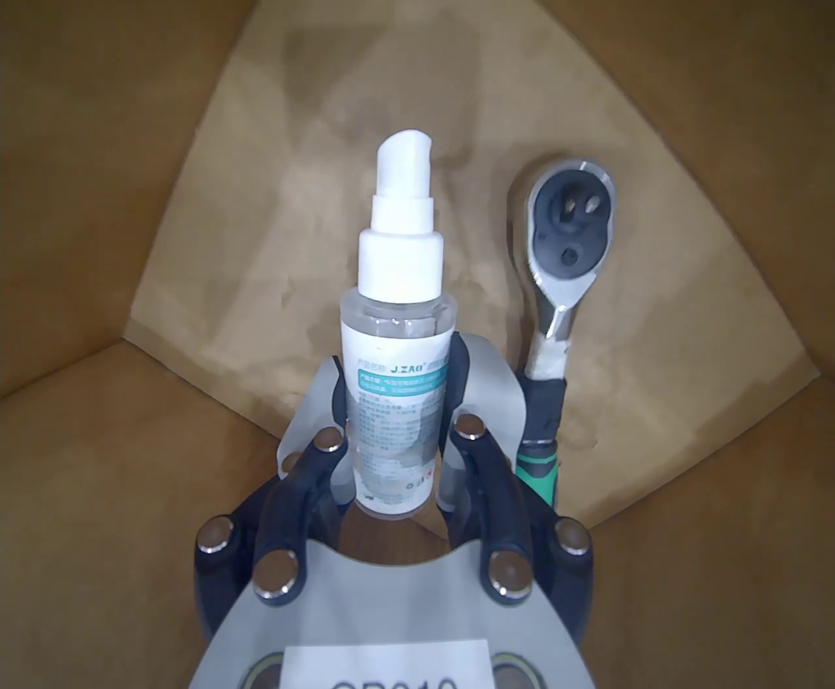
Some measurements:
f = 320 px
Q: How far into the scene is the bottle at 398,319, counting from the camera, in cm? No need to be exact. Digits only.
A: 9
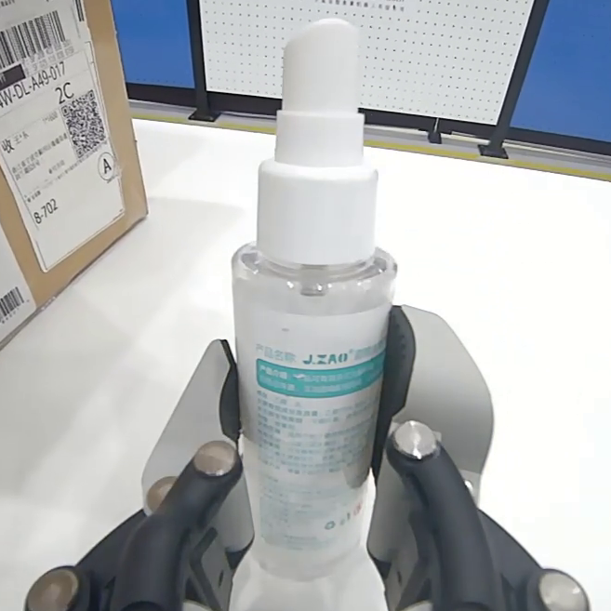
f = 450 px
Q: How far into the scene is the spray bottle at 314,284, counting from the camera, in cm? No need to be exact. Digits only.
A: 9
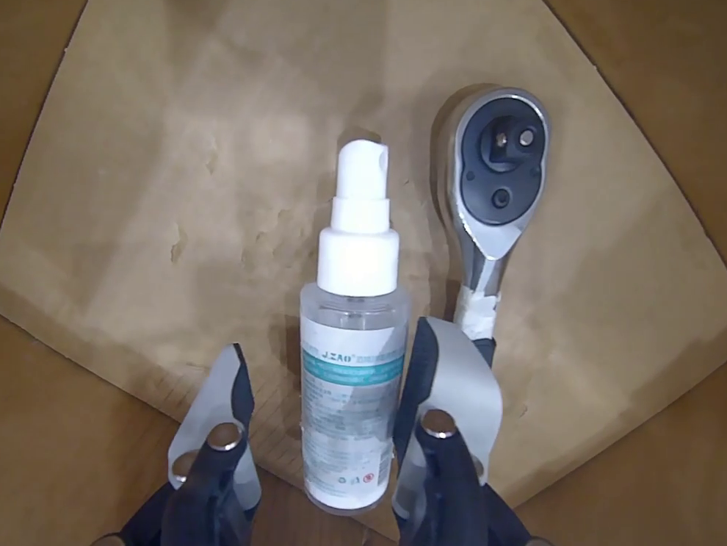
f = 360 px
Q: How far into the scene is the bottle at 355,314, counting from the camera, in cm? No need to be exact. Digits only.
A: 10
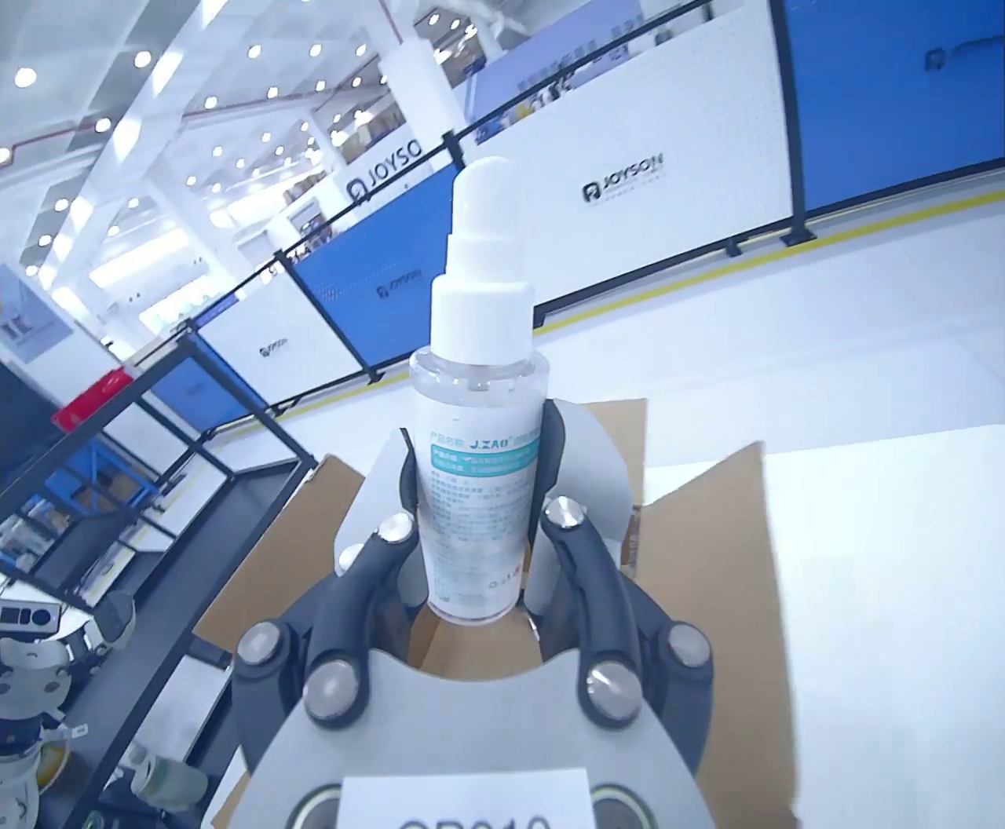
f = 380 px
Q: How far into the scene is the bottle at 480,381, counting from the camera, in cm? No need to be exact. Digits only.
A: 9
